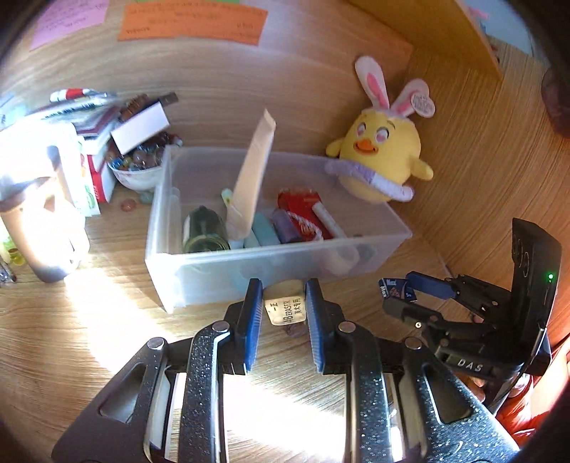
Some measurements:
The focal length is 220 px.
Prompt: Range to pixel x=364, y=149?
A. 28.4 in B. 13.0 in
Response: B.

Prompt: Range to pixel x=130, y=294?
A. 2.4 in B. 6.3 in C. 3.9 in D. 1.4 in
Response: B.

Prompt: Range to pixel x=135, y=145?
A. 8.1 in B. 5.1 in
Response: A.

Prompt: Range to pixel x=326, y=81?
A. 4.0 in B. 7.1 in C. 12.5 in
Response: C.

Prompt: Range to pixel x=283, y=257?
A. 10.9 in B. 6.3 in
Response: B.

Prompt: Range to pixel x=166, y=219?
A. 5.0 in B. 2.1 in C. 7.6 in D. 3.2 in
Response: C.

